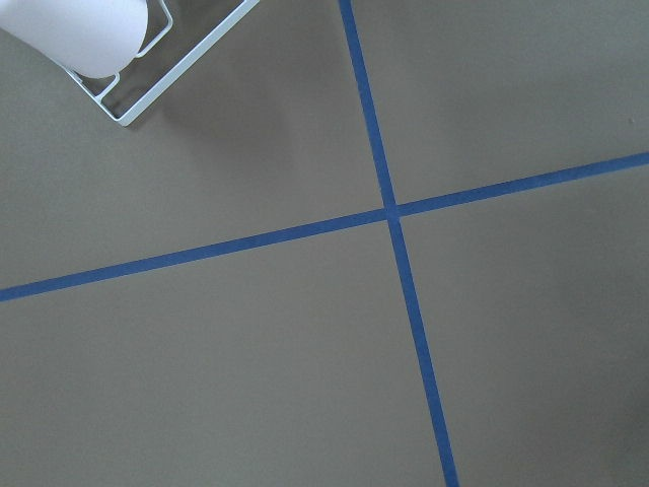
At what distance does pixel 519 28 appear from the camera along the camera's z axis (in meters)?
0.390

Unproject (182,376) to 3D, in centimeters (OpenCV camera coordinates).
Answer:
(-11.6, 10.6, 38.2)

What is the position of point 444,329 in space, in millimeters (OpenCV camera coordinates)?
(95, 66, 376)

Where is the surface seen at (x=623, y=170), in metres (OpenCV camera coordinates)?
(0.240, -0.061, 0.378)

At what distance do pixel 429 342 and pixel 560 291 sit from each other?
11.1 cm

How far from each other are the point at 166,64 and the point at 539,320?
372mm

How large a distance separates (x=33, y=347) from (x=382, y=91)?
35.8cm

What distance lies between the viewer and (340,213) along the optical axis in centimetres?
38.6

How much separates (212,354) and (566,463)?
290mm

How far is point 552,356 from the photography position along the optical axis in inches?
14.60

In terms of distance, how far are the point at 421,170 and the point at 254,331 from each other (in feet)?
0.619

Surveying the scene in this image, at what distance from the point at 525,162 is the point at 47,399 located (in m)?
0.436

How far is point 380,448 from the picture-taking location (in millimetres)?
371

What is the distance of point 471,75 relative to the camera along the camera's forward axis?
389mm

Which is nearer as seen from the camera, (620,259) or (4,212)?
(620,259)

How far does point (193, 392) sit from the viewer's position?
0.381 meters

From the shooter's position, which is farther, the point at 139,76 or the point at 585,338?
the point at 139,76

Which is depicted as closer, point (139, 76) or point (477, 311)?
point (477, 311)

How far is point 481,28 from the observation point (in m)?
0.392

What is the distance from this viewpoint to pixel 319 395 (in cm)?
37.6

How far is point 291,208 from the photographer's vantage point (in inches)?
15.27
